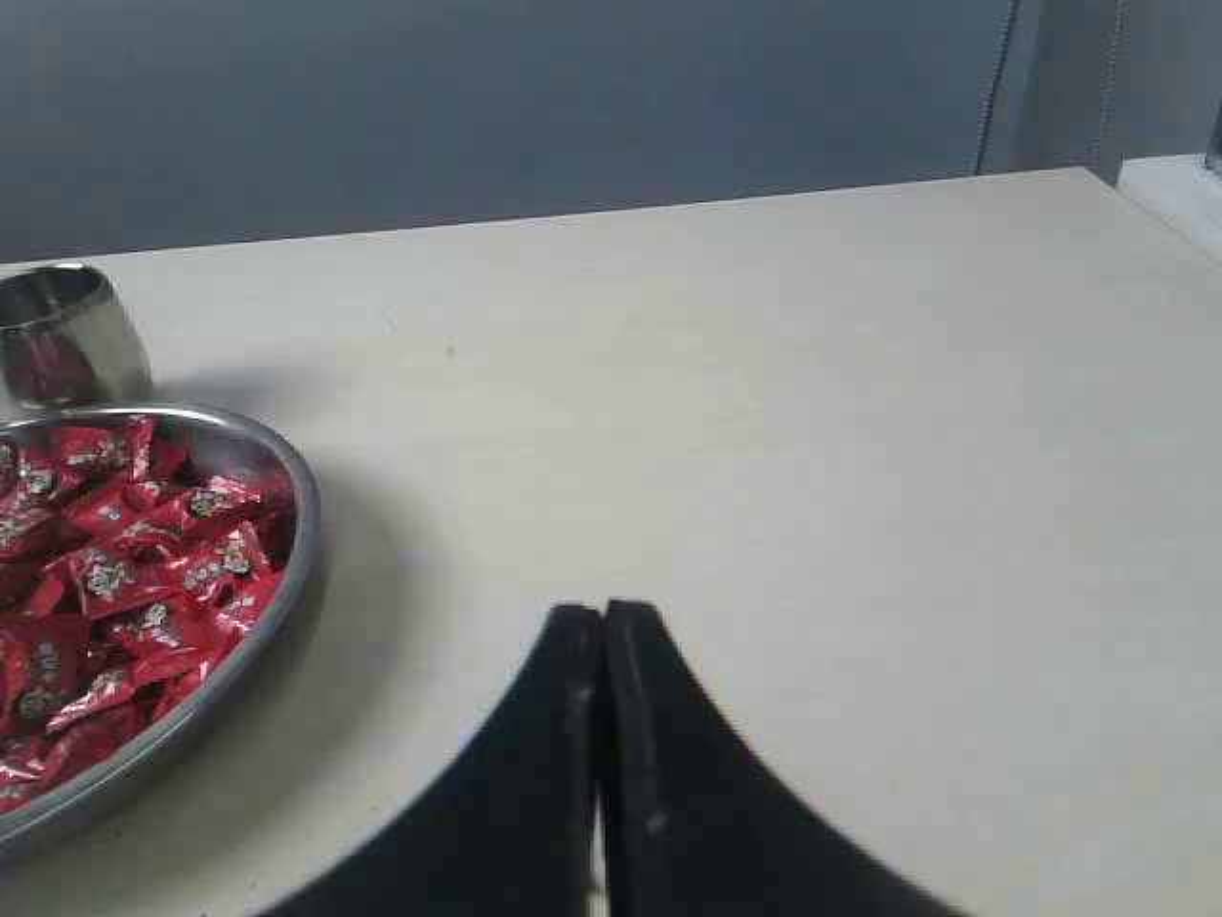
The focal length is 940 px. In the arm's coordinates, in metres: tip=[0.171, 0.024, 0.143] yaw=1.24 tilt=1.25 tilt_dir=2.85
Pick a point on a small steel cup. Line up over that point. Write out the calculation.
Small steel cup: at (67, 335)
Spot straight below the gripper: below the image
Error right in the image: about -0.254 m
Error up in the image: about 0.288 m
Image right, in the arm's axes = (cos(yaw), sin(yaw)) = (cos(1.24), sin(1.24)) = (0.325, 0.946)
Image up, in the arm's axes = (-sin(yaw), cos(yaw)) = (-0.946, 0.325)
Move = error right * image right + error up * image up = -0.254 * (0.325, 0.946) + 0.288 * (-0.946, 0.325) = (-0.355, -0.147) m
Target = tip + move = (0.171, 0.024) + (-0.355, -0.147) = (-0.184, -0.123) m
Length of the move = sqrt((-0.355)^2 + (-0.147)^2) = 0.384 m
Lined up already (within 0.02 m)? 0.384 >= 0.02, so no
